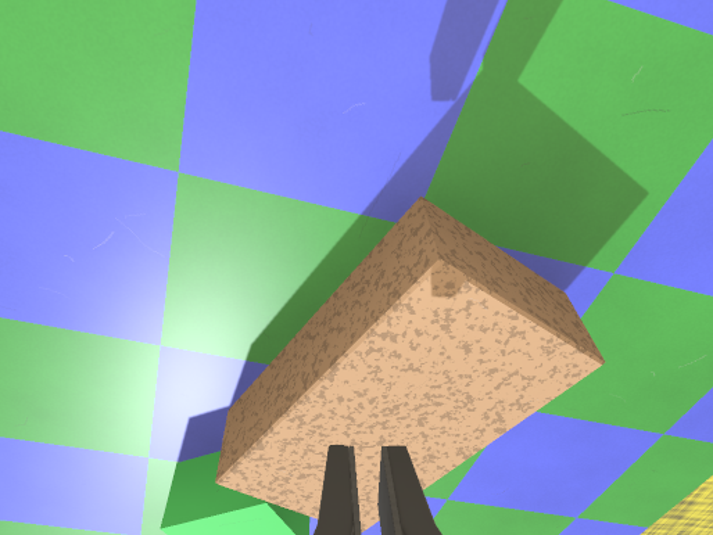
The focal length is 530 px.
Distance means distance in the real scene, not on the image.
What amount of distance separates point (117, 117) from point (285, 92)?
0.04 m

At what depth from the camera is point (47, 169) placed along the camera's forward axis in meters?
0.12

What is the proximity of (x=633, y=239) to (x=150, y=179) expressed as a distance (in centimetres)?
12.5

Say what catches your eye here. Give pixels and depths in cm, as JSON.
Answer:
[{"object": "box", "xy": [407, 366], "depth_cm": 12.9}, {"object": "block", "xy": [228, 519], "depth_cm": 17.2}]

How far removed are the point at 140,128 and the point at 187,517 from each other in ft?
0.42

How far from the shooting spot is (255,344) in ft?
0.53

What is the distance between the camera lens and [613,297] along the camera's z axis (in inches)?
6.17

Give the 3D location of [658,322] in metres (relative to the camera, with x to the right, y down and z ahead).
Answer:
(0.090, 0.017, 0.163)

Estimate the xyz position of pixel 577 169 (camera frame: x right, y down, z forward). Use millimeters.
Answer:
(53, -24, 132)

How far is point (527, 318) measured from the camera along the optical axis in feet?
0.40

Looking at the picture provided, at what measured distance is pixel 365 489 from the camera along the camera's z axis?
16.0 centimetres

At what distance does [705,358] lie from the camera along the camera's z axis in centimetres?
17.4

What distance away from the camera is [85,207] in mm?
131

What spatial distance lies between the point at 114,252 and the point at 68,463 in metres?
0.10

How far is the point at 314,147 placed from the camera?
0.12 meters
